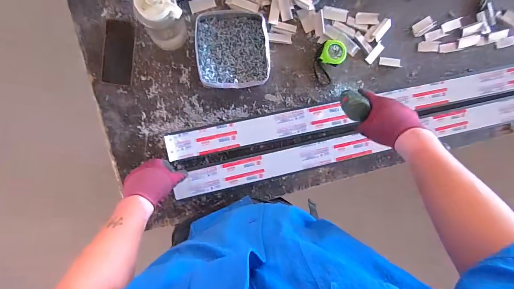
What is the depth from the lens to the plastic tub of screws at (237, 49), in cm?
73.0
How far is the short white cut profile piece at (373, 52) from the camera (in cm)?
78.9
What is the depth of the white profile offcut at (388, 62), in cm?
80.3
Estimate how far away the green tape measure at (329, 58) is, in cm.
76.1
